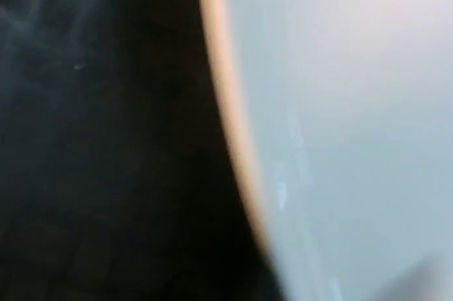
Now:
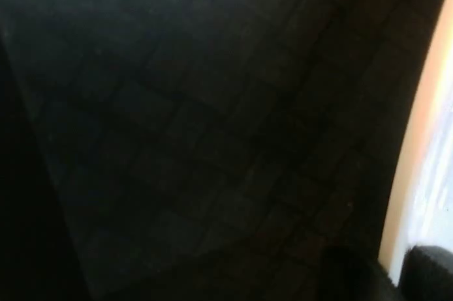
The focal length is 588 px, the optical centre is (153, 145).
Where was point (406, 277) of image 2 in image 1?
on the gripper
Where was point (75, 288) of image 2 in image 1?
out of view
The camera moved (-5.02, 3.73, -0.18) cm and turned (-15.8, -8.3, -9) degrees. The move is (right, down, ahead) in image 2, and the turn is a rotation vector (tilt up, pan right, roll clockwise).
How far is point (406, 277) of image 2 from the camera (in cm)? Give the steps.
In image 1: it moves with the camera, so can't triangulate
Depth ~ 10.6 cm
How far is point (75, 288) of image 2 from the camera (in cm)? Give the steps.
In image 1: out of view, so can't triangulate
Depth ~ 11.9 cm
